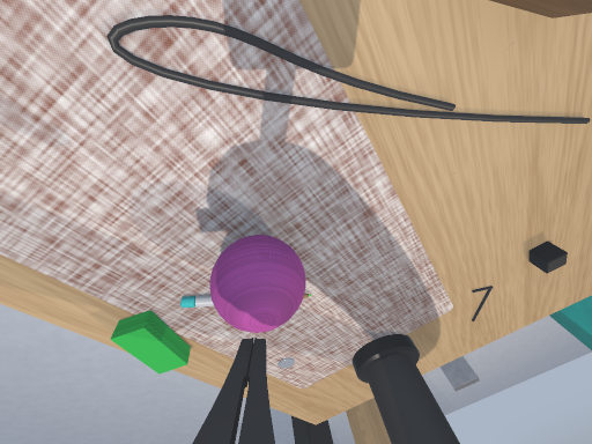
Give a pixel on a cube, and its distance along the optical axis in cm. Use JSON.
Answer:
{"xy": [547, 257], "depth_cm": 25.9}

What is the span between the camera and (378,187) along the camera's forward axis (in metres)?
0.189

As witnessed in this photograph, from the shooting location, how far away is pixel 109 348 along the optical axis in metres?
1.330

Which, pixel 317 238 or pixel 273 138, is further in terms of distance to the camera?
pixel 317 238

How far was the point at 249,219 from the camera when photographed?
7.18 inches

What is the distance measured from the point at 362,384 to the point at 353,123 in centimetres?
40.7

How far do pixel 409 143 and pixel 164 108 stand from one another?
0.160 m

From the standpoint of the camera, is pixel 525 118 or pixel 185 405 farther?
pixel 185 405

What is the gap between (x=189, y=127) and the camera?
0.141m

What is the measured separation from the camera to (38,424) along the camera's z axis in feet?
5.275

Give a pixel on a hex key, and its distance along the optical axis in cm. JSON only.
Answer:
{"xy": [483, 300], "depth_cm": 31.2}

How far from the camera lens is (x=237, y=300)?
0.141 metres

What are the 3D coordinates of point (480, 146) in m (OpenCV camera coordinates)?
(0.142, -0.058, 0.186)

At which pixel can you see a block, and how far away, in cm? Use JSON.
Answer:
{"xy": [152, 341], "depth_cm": 21.1}

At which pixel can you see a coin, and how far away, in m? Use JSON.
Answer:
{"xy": [286, 363], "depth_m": 0.304}

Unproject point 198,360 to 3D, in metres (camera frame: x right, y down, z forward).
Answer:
(-0.109, 0.155, 0.271)

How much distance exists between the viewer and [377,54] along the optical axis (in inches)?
5.50

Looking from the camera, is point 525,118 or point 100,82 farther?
point 525,118

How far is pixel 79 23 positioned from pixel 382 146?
17.5cm

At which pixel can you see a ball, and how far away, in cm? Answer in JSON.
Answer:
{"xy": [257, 283], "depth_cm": 14.1}

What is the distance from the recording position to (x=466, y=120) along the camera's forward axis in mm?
173

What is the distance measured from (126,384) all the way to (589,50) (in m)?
2.205
